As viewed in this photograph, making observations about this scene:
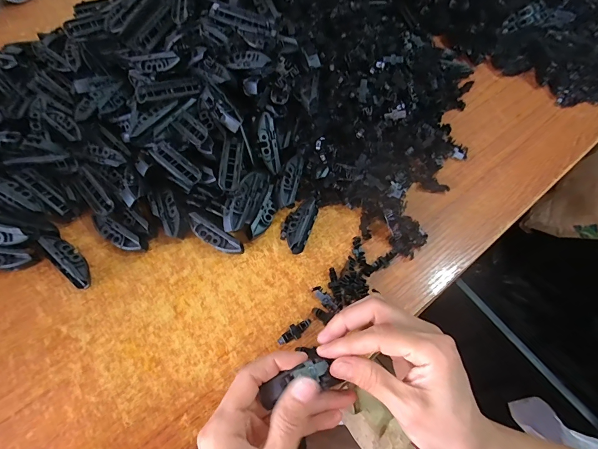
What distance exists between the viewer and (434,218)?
40.7cm

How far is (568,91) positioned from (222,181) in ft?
1.832

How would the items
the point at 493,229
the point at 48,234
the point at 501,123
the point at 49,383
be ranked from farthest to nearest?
1. the point at 501,123
2. the point at 493,229
3. the point at 48,234
4. the point at 49,383

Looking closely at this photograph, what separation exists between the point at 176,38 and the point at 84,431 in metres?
0.417

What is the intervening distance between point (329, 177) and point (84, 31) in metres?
0.385

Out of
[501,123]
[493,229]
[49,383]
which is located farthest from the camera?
[501,123]

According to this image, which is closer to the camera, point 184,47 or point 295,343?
point 295,343

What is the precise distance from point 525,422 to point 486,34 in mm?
712

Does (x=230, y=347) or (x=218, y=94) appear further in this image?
(x=218, y=94)

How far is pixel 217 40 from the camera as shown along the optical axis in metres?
0.402

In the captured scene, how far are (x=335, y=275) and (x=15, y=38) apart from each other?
0.661 metres

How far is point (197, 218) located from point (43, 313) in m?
0.168

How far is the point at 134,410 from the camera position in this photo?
0.286 meters

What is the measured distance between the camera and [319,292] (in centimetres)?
34.2

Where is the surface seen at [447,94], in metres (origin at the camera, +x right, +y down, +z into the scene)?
(0.224, -0.197, 0.518)

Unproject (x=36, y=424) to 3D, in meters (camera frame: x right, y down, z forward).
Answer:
(-0.213, 0.162, 0.278)

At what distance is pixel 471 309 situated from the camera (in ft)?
2.181

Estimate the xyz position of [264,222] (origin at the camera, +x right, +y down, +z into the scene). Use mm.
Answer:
(-37, -2, 376)

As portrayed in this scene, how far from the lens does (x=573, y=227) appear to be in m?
0.679

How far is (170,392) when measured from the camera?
0.295 meters

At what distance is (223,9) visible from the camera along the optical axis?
411 millimetres

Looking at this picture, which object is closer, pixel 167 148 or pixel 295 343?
pixel 295 343

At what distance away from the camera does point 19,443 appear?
0.886 ft
